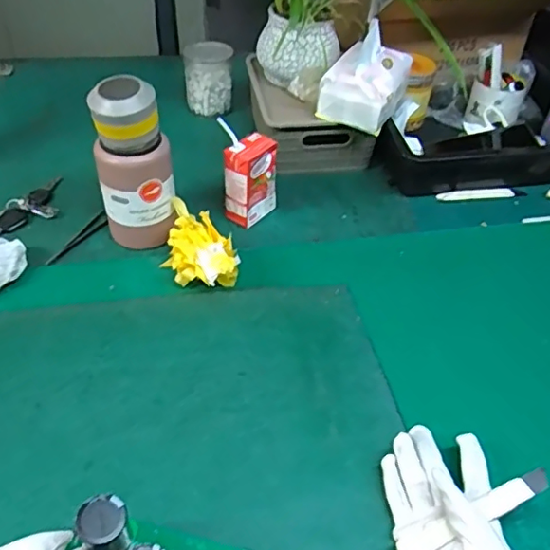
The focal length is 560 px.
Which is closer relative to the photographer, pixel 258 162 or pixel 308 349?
pixel 308 349

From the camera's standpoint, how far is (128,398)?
1.863ft

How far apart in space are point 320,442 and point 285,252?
10.94 inches

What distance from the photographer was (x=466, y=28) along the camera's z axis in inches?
36.92

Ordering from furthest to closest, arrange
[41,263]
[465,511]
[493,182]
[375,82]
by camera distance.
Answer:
[493,182] → [375,82] → [41,263] → [465,511]

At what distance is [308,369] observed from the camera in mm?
600

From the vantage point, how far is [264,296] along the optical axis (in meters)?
0.672

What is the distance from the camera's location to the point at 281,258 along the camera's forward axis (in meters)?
0.727

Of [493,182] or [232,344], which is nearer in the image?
[232,344]

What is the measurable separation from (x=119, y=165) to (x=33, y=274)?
6.71 inches

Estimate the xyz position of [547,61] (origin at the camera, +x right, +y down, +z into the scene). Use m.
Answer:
(0.488, -0.383, 1.010)

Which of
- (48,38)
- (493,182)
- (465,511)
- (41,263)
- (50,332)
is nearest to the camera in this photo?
(465,511)

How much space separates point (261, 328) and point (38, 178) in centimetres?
42.6

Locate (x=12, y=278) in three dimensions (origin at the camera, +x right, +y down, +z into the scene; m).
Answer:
(-0.309, 0.004, 0.664)

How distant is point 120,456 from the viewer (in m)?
0.521

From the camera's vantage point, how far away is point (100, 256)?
2.359ft

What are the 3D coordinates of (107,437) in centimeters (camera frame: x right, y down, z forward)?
(-15.9, 15.5, 53.5)

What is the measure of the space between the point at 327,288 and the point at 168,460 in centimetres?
28.2

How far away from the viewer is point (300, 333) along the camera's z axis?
634 millimetres

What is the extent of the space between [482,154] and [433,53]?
9.80 inches

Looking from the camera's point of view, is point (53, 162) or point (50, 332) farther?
point (53, 162)

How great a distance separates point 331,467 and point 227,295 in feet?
0.796

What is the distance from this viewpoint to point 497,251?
29.88 inches
